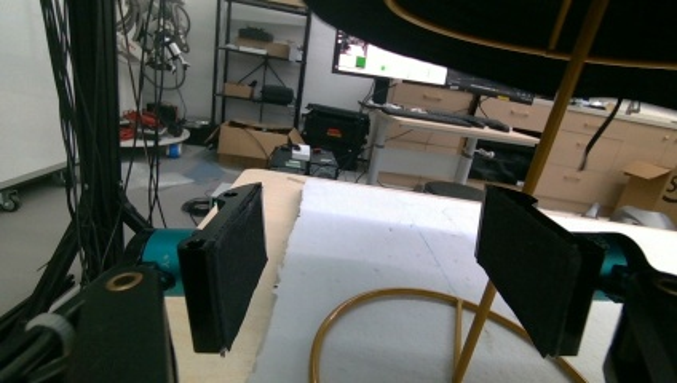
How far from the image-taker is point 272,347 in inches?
7.69

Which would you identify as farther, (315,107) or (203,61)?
(203,61)

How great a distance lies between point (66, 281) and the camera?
101.0 cm

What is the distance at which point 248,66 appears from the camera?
129.11 inches

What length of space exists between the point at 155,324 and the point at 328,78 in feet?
10.988

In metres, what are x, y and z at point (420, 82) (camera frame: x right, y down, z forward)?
(0.440, -0.589, 1.860)

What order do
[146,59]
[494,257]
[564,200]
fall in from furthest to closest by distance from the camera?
[564,200] → [146,59] → [494,257]

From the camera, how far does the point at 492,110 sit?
2.597 metres

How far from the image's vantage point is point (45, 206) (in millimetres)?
1824

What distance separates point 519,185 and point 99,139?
2988 mm

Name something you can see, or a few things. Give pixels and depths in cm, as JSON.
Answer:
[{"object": "gold stand", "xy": [540, 160], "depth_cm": 14.8}]

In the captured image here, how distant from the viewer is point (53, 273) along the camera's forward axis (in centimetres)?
95.8

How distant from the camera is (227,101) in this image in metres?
3.225

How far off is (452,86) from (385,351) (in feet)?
6.417

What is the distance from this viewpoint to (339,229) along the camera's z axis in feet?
1.182

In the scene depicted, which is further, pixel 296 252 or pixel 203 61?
pixel 203 61

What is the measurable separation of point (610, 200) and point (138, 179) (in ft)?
11.836

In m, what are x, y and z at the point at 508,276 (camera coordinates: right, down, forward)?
(0.051, 0.026, 0.104)
